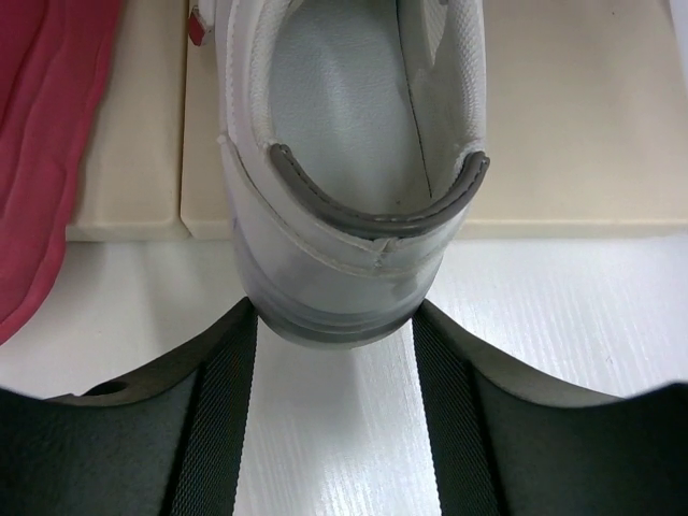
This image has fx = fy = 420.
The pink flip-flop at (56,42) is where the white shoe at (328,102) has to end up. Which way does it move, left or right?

left

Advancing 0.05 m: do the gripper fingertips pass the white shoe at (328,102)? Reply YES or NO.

NO

